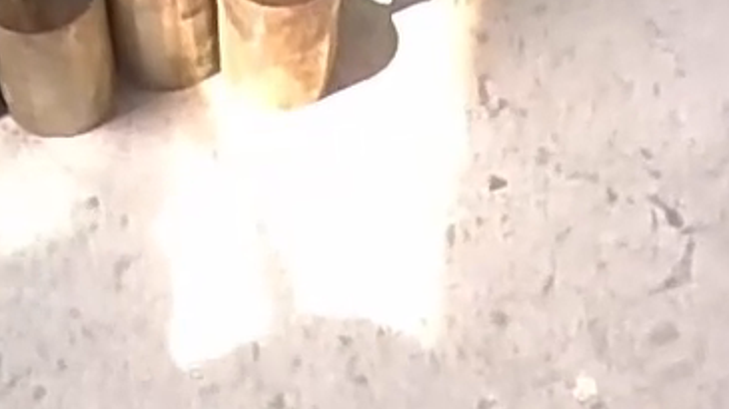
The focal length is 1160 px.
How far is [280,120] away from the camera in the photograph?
906 mm

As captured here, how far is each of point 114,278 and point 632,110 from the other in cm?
42.3

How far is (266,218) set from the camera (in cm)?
87.5

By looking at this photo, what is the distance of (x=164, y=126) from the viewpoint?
893 millimetres

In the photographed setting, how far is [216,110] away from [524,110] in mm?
241

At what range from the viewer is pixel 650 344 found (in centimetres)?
84.8

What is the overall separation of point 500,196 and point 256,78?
0.674ft

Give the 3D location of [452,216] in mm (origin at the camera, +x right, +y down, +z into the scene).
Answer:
(65, 9, 884)

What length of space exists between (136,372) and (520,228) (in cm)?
30.2

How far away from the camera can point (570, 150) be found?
919 millimetres

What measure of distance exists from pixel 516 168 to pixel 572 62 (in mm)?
113

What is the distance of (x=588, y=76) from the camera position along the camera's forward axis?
955 mm

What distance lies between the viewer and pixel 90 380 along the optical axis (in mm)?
790

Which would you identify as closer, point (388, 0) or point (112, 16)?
point (112, 16)

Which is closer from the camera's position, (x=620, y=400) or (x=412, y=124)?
(x=620, y=400)

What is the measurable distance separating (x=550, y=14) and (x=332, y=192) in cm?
24.5

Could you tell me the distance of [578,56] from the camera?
3.165 ft

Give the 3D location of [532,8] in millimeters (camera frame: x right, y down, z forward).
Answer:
(136, -160, 984)

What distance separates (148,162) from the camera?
34.46 inches

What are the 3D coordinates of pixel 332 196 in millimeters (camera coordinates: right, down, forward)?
(-25, -6, 890)
